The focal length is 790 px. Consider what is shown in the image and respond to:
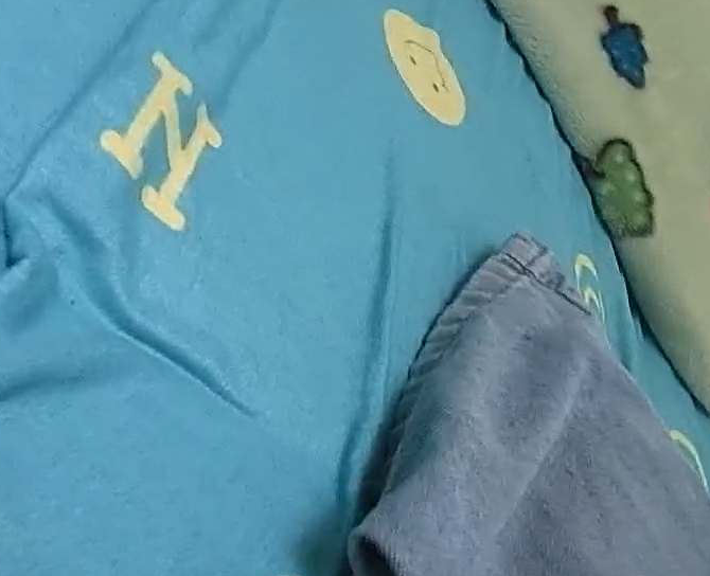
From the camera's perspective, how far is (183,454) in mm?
198

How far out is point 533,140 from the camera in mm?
461

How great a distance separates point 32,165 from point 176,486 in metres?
0.090

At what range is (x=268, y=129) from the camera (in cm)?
27.0

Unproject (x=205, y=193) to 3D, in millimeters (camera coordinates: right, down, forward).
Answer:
(-46, -29, 236)

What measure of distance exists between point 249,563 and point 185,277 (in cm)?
8.1

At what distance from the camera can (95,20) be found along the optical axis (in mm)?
224

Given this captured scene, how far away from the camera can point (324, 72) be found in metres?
0.312

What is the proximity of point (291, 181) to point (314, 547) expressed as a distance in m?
0.124

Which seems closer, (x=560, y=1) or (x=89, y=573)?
(x=89, y=573)

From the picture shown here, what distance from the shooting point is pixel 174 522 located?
0.187 m

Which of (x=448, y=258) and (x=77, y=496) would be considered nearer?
(x=77, y=496)

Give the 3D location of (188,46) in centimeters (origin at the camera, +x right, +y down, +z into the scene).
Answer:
(-5.5, -7.9, 24.3)

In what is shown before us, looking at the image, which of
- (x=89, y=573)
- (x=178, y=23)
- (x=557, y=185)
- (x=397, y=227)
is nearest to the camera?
(x=89, y=573)

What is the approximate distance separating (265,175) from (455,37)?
0.216m

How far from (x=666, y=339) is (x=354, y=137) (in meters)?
0.339

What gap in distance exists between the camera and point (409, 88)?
363 millimetres

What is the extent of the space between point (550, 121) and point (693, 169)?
13.1cm

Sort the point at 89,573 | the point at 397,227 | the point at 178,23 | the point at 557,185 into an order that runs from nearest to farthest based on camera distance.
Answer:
the point at 89,573 → the point at 178,23 → the point at 397,227 → the point at 557,185

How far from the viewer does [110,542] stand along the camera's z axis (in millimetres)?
170

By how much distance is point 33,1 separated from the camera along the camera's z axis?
20.8 centimetres

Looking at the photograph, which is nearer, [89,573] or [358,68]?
[89,573]

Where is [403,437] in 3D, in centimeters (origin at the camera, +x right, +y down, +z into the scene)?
(1.5, 4.8, 25.0)
